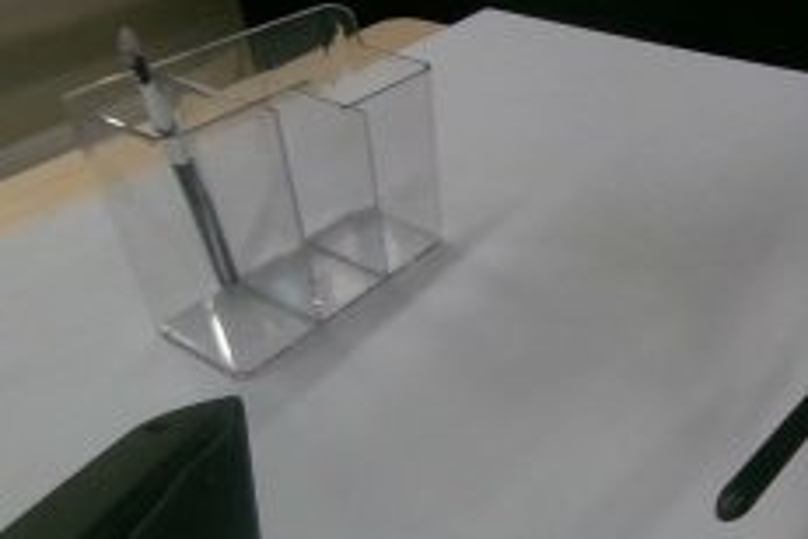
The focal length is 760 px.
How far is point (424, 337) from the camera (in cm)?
31.9
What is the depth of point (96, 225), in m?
0.381
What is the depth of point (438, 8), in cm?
133.3
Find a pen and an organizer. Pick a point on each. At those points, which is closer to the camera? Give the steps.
Pen: at (159, 106), depth ≈ 21.8 cm
Organizer: at (264, 243), depth ≈ 27.7 cm
Comparison: 21.8 < 27.7
Closer to the camera: pen
